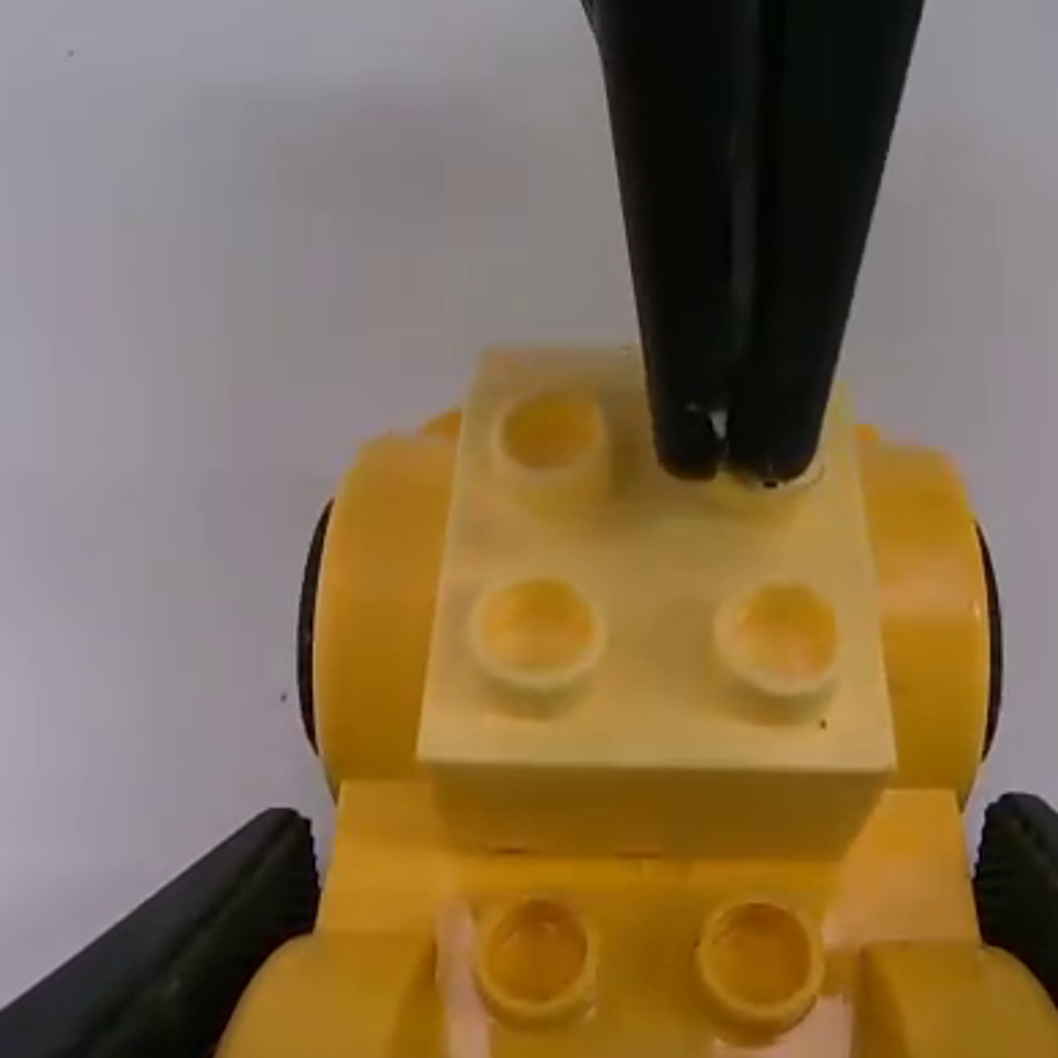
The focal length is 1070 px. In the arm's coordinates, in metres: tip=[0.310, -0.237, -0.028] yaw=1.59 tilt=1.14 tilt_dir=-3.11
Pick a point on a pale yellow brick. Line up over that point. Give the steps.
Pale yellow brick: at (659, 670)
Where the gripper would land: (646, 863)
Error right in the image ≈ 0.003 m
Error up in the image ≈ 0.002 m
Image right, in the arm's axes = (cos(yaw), sin(yaw)) = (cos(1.59), sin(1.59)) = (-0.019, 1.000)
Image up, in the arm's axes = (-sin(yaw), cos(yaw)) = (-1.000, -0.019)
Move = error right * image right + error up * image up = 0.003 * (-0.019, 1.000) + 0.002 * (-1.000, -0.019) = (-0.002, 0.003) m
New position = tip + move = (0.310, -0.237) + (-0.002, 0.003) = (0.308, -0.234) m
Length of the move = sqrt((-0.002)^2 + 0.003^2) = 0.004 m
Lined up already (within 0.02 m)? 0.004 < 0.02, so yes
